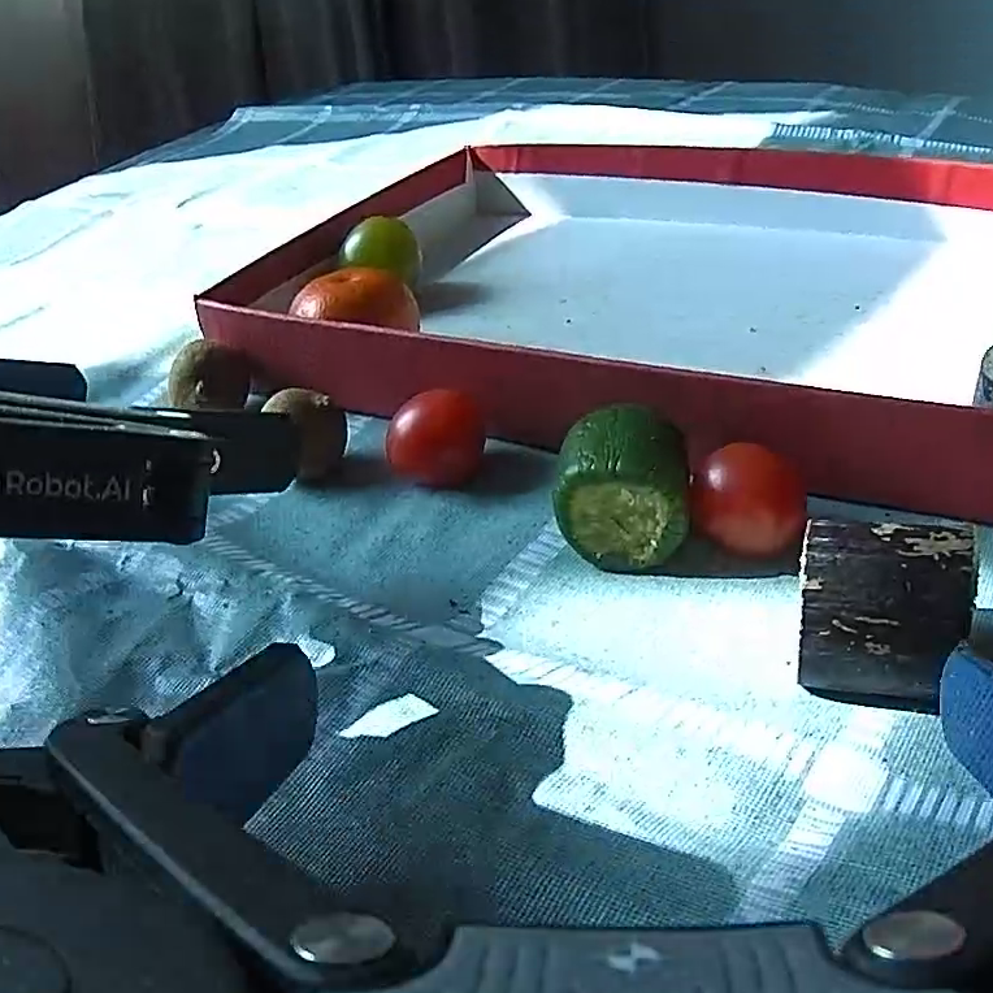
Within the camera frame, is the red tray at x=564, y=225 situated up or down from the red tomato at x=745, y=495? up
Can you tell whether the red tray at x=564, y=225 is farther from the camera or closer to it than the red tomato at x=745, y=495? farther
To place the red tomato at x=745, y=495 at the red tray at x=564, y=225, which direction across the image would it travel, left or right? left
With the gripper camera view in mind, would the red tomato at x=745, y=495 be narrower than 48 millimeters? Yes
